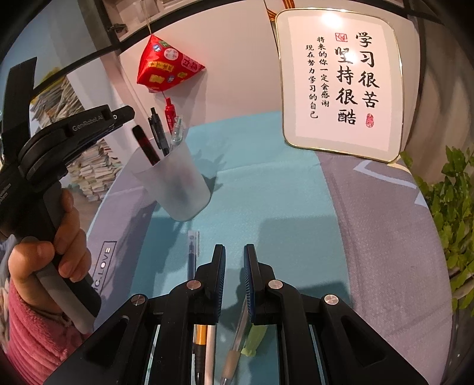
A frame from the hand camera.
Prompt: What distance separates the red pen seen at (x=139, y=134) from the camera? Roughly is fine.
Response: 18 cm.

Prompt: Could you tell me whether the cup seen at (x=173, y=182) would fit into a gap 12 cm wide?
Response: Yep.

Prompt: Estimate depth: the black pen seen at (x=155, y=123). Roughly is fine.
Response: 19 cm.

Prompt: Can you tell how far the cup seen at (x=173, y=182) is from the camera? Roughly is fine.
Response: 19 cm.

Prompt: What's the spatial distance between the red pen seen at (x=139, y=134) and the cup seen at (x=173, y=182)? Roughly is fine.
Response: 7 cm.

